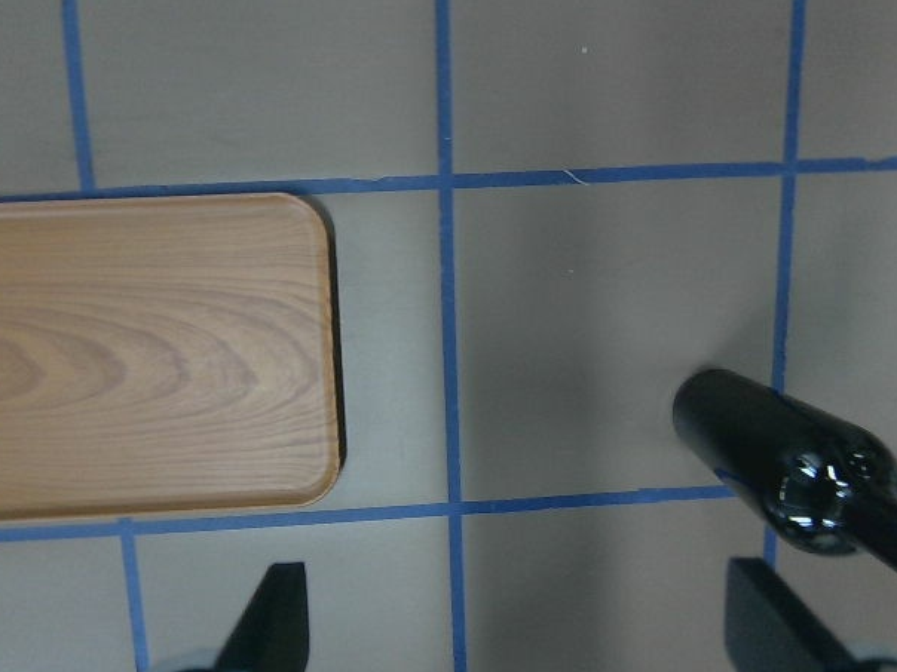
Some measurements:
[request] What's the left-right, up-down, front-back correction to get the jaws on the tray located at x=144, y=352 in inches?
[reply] 9.2 inches left, 0.3 inches up, 12.9 inches forward
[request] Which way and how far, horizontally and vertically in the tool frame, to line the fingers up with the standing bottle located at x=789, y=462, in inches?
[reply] 6.3 inches right, 1.3 inches down
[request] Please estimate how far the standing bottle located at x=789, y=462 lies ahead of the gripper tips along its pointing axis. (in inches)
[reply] 7.7 inches
